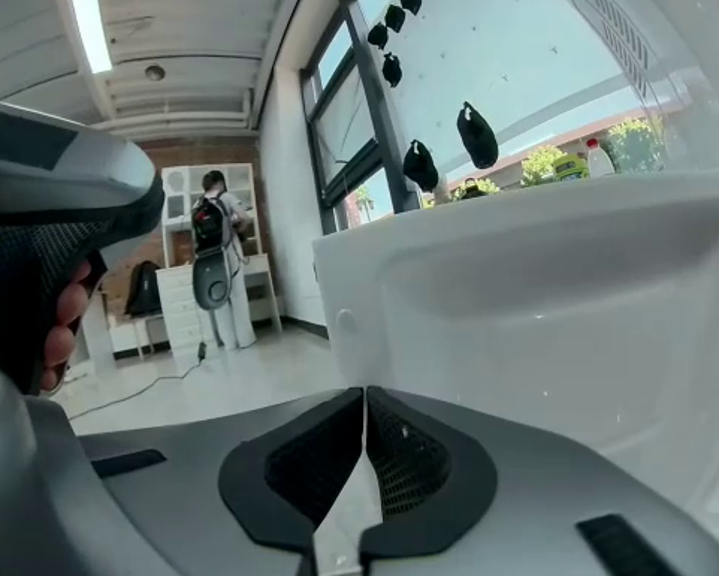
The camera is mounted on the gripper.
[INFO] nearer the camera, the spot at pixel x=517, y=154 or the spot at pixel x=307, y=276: the spot at pixel x=517, y=154
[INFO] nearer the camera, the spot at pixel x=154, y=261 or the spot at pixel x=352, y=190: the spot at pixel x=352, y=190
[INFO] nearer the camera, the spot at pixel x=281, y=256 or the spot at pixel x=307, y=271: the spot at pixel x=307, y=271
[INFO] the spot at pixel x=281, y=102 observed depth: 1.67 m
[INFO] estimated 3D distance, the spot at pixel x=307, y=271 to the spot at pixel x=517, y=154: 1.53 m
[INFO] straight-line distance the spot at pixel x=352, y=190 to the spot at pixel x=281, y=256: 1.02 m
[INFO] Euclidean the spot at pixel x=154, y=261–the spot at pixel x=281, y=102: 2.00 m
